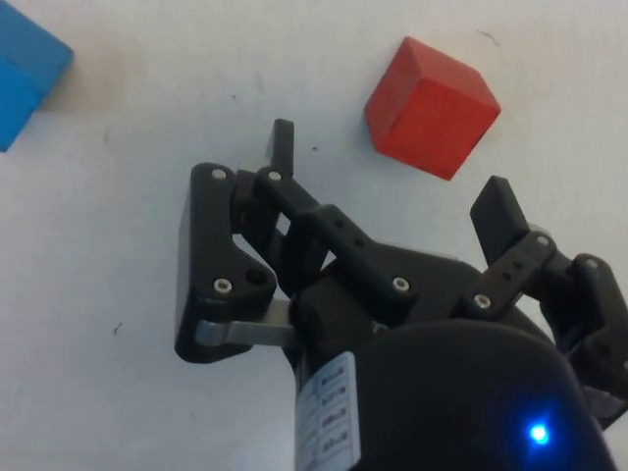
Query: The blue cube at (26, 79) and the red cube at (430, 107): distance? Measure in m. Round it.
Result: around 0.20 m
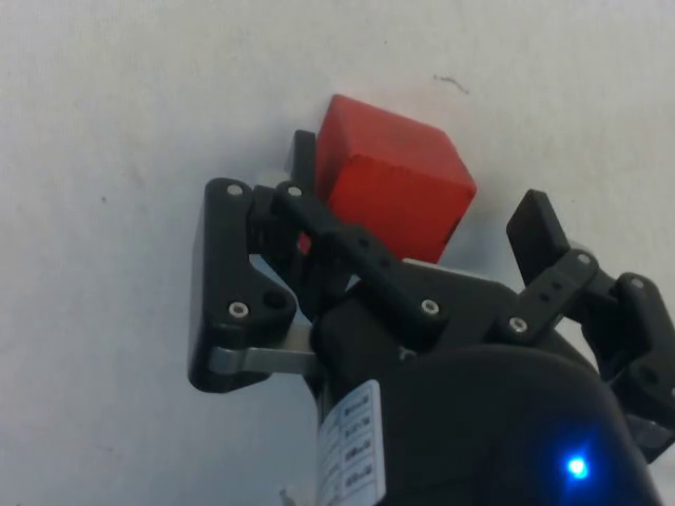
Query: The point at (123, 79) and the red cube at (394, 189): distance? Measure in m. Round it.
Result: around 0.11 m
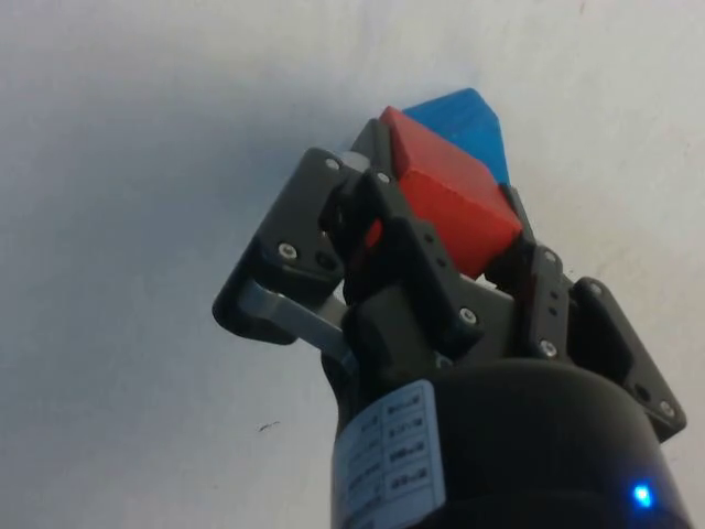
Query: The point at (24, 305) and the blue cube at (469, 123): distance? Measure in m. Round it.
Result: around 0.27 m
